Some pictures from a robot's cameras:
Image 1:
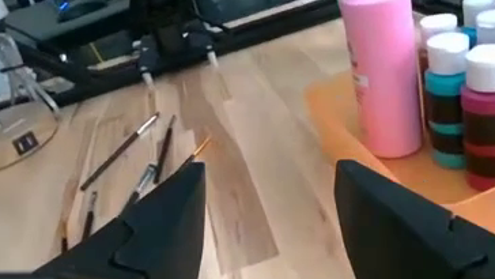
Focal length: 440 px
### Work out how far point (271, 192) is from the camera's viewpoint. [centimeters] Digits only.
37.6

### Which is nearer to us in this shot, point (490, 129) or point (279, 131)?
point (490, 129)

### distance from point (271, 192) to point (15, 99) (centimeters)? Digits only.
48.8

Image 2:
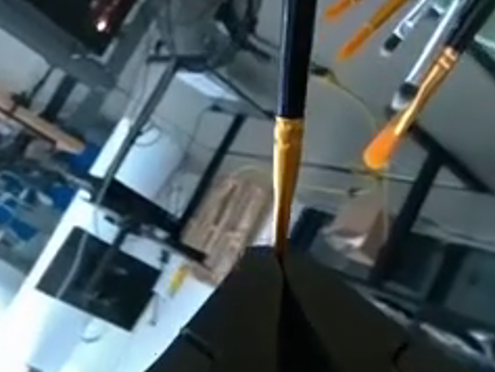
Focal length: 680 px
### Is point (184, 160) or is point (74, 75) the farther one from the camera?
point (184, 160)

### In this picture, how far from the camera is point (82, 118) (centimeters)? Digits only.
315.8

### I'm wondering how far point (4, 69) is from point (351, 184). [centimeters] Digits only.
225.8

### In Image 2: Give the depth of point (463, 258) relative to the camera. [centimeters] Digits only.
431.1

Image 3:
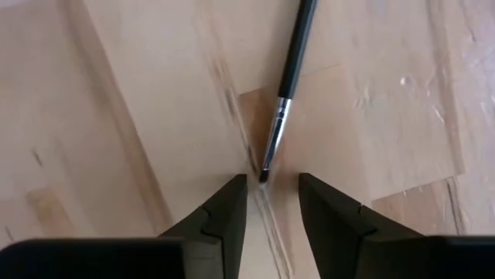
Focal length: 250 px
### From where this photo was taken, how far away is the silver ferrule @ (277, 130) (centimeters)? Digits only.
10.0

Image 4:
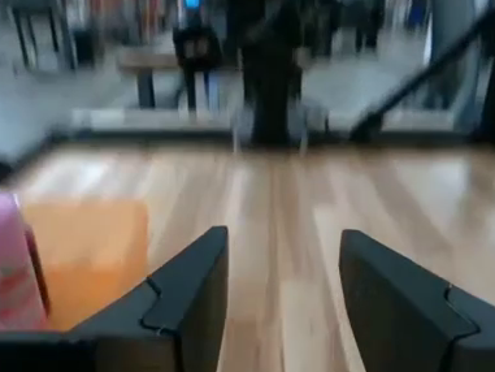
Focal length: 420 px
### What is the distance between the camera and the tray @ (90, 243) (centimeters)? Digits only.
39.1

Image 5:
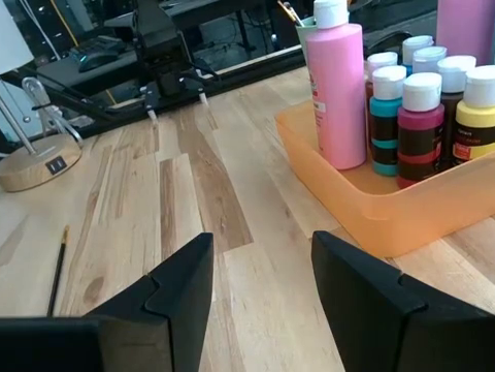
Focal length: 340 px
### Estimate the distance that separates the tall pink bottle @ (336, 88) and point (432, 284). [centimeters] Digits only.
18.2

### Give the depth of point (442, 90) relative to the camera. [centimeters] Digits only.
27.6

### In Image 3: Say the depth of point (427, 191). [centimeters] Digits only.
10.8

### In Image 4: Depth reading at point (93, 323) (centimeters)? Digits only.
6.2

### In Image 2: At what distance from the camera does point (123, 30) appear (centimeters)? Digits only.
289.2

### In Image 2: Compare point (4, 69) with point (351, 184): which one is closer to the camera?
point (4, 69)

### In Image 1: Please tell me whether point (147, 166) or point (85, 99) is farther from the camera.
point (85, 99)

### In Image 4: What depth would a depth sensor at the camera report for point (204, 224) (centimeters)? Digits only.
46.3

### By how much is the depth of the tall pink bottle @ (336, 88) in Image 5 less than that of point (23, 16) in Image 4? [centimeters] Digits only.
390.5

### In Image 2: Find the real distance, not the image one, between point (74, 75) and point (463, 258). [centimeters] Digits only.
269.0

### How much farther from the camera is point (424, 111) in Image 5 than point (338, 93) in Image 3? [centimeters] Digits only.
16.6

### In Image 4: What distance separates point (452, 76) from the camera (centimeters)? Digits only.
68.8

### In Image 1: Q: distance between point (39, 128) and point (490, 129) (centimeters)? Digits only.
52.7

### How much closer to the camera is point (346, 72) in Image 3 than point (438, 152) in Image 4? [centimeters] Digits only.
56.5

